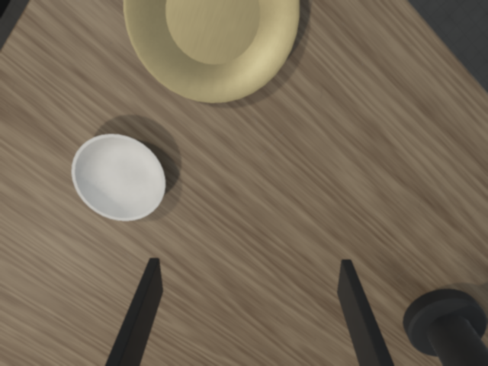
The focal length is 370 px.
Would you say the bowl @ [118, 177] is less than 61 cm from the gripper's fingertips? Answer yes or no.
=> Yes.
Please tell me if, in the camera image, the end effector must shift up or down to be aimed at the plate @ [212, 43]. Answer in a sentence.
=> The answer is up.
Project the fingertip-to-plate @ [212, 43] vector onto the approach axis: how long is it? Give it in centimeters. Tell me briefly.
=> 23 cm in the pointing direction.
